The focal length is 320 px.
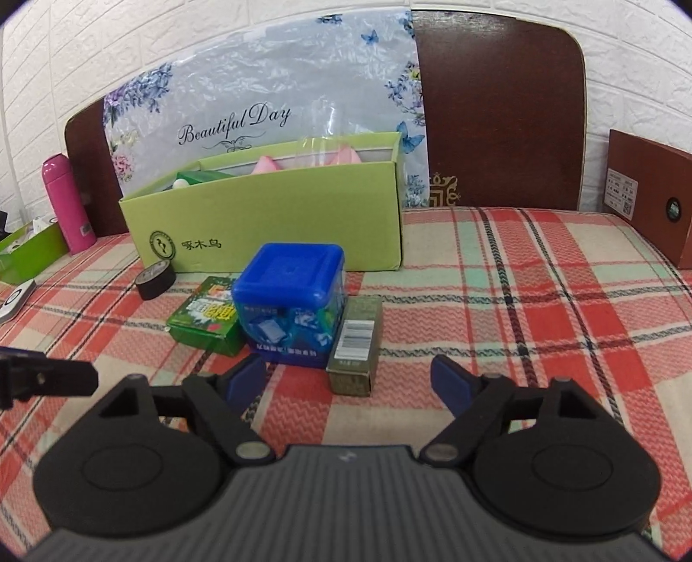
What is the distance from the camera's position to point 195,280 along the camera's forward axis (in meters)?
0.28

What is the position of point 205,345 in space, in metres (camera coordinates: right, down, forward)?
(-0.096, 0.045, 0.200)

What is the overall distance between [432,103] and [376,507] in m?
0.37

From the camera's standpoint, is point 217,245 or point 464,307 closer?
point 464,307

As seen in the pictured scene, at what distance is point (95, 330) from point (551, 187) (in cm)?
53.5

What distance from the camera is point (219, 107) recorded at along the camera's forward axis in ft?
1.15

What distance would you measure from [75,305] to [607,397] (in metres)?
0.49

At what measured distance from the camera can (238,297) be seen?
0.17m

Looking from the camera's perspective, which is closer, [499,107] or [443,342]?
[443,342]

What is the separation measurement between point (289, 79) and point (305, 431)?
0.36m

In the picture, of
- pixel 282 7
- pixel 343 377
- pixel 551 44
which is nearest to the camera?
pixel 343 377

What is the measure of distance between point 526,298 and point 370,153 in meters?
0.24

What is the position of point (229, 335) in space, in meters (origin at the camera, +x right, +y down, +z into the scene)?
(-0.074, 0.035, 0.191)

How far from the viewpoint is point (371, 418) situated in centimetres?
15.3

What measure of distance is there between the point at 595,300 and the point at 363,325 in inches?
7.23

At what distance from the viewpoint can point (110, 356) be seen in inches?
8.07

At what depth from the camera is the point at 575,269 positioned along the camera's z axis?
226mm

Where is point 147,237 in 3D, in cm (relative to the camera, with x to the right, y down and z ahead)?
(-20.5, -4.3, 28.4)

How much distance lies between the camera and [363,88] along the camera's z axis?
31.8cm

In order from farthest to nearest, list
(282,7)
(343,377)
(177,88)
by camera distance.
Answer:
(177,88) > (282,7) > (343,377)

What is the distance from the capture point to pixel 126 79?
354 mm

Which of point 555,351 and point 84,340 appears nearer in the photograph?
point 555,351

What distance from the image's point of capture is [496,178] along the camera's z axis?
34.6 cm
